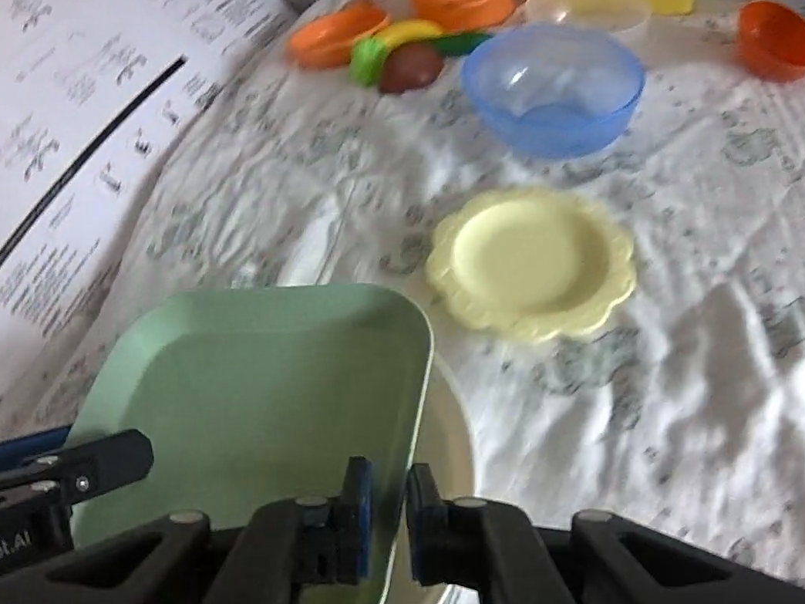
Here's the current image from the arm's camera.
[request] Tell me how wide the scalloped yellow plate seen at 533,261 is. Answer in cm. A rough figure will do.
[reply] Probably around 10 cm.
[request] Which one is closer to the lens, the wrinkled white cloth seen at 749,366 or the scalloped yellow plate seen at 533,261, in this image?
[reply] the wrinkled white cloth
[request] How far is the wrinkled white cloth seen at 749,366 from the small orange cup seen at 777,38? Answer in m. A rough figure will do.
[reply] Somewhere around 0.27 m.
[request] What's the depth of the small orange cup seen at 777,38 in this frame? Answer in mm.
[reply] Somewhere near 295 mm.
